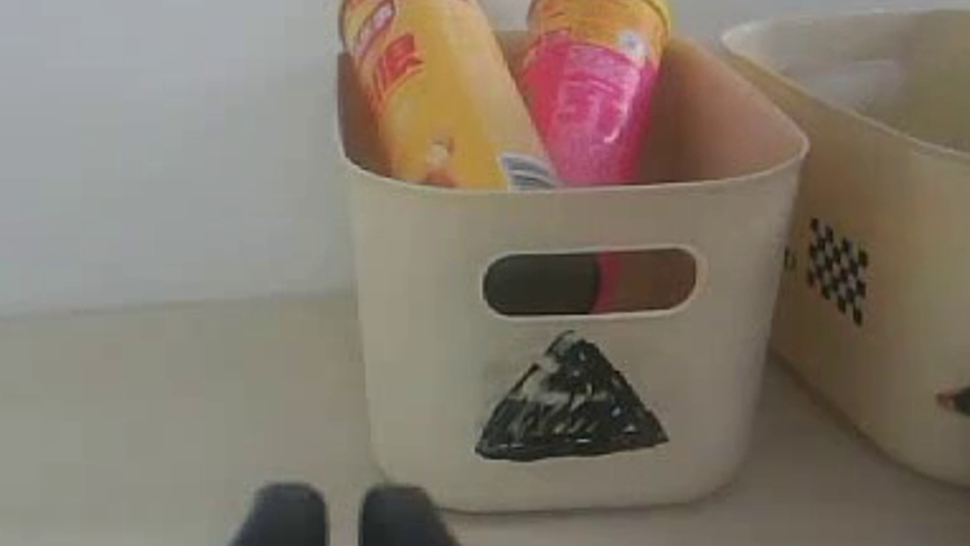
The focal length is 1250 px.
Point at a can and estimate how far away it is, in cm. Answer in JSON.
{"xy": [430, 62], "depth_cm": 53.3}
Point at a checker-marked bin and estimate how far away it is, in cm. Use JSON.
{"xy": [498, 410], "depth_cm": 47.3}
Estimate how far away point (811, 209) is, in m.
0.538
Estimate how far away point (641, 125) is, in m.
0.578
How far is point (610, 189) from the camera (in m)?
0.427
